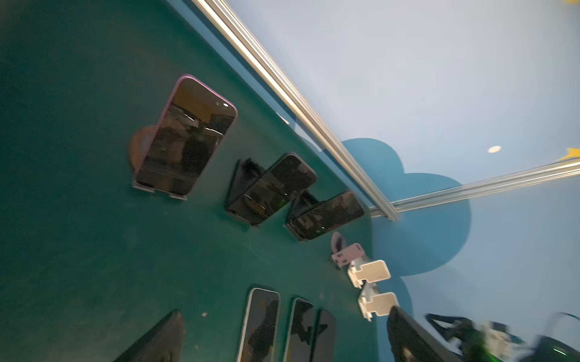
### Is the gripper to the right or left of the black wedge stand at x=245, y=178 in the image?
right

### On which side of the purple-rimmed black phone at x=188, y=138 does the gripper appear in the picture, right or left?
right

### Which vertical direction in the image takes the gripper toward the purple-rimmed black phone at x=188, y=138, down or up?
up

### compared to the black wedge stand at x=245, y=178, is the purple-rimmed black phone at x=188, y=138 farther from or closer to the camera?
closer

